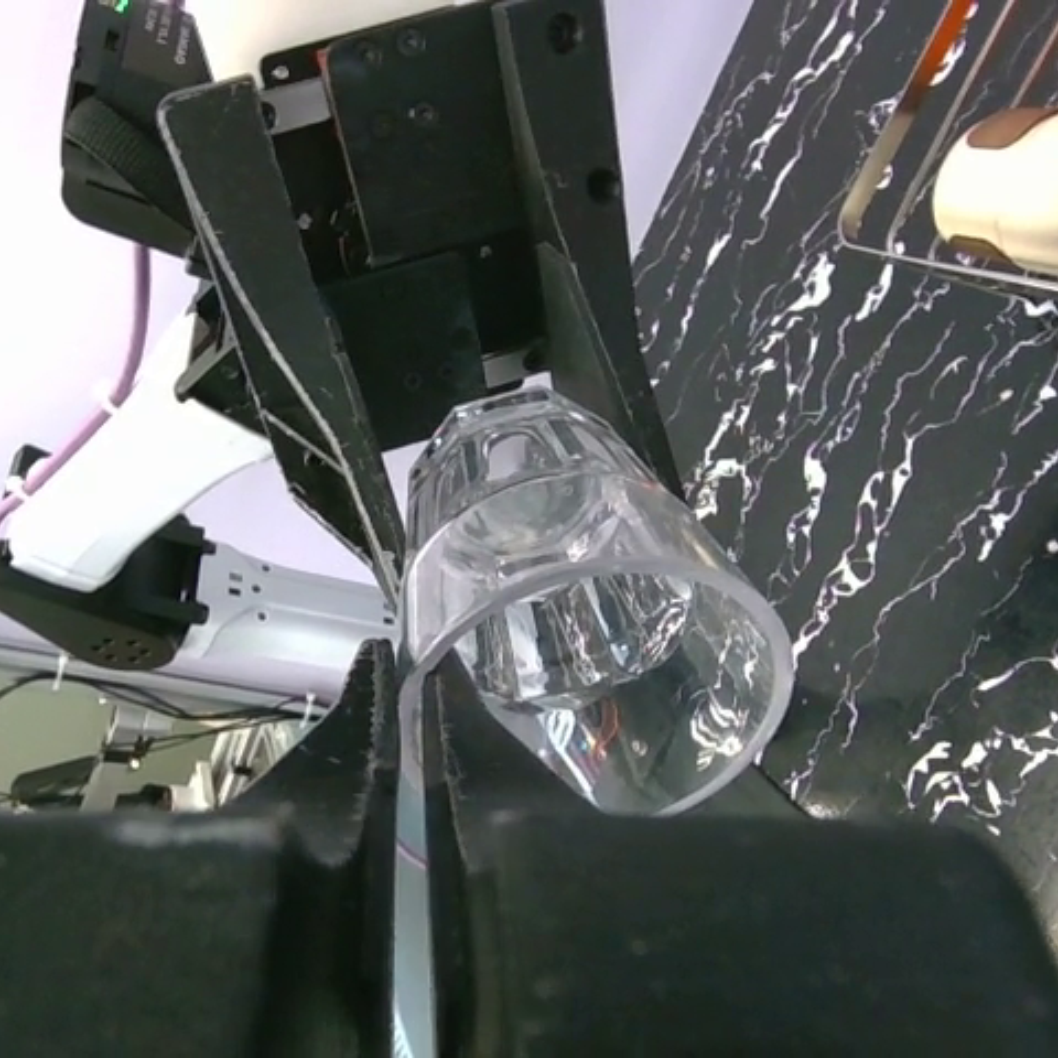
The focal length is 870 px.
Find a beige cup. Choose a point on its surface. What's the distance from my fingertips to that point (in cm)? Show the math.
Where the fingertips would meet: at (412, 651), depth ≈ 14.9 cm
Beige cup: at (1028, 181), depth ≈ 37.7 cm
Forward = object depth − fingertip depth = 37.7 − 14.9 = 22.8 cm
Right of the fingertips ≈ 26.9 cm
Down from the fingertips ≈ -17.7 cm
Straight-line distance = √(forward² + right² + down²) = √(22.8² + 26.9² + (-17.7)²) = 39.5 cm
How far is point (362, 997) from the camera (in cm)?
6.3
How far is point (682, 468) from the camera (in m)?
0.68
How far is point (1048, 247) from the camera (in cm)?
37.4
